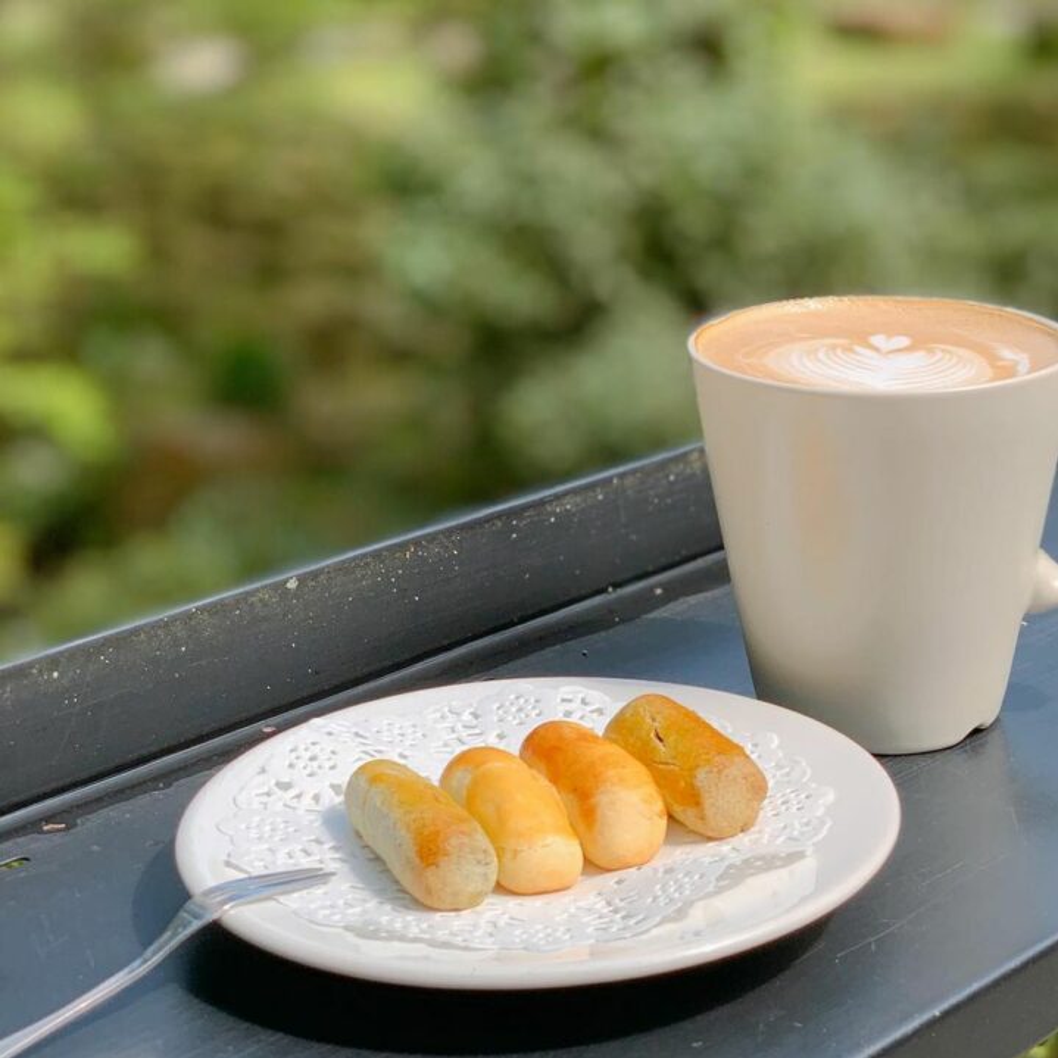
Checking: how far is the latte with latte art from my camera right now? 713 mm
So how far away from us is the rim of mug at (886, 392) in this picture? 662 mm
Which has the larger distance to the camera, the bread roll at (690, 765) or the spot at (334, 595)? the spot at (334, 595)
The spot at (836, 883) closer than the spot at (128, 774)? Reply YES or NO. YES
